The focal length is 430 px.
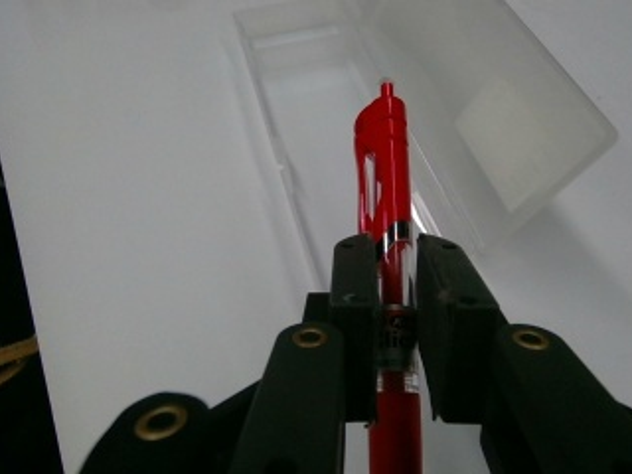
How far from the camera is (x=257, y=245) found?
0.213 m

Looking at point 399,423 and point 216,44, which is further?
point 216,44

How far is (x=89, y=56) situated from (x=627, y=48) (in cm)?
36.4

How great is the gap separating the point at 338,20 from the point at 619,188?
21.3cm

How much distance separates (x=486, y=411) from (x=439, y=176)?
0.175m

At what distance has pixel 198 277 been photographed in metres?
0.206

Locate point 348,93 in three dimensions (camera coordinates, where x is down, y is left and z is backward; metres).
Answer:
(-0.088, -0.021, -0.264)

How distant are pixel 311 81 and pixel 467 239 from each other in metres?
0.141

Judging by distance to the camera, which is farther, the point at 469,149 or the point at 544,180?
the point at 469,149

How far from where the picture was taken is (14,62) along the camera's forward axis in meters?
0.293

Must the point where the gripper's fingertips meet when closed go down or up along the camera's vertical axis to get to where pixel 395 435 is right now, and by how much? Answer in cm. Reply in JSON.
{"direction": "down", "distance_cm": 2.9}

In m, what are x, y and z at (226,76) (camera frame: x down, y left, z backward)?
(-0.103, 0.057, -0.279)

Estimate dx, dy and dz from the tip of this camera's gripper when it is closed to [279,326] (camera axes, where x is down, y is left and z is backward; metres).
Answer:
(0.031, 0.034, -0.080)

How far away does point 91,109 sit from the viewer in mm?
268

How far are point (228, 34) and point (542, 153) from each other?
231 mm

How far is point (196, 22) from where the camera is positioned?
12.17 inches

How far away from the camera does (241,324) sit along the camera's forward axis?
0.632 ft

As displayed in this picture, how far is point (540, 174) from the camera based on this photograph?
6.23 inches

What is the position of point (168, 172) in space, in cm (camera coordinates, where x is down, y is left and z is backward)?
(-3.5, 7.9, -23.9)

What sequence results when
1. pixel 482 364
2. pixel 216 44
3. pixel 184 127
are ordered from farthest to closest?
1. pixel 216 44
2. pixel 184 127
3. pixel 482 364

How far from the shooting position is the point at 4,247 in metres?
0.294

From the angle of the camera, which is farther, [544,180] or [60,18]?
[60,18]

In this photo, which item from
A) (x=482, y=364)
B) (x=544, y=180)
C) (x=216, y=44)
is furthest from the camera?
(x=216, y=44)

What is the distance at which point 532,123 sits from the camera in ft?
0.526

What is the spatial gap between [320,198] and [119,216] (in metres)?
0.103

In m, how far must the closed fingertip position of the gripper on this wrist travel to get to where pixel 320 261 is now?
0.096

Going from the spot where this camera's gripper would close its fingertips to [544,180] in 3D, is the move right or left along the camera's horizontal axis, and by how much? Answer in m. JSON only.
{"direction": "right", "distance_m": 0.069}
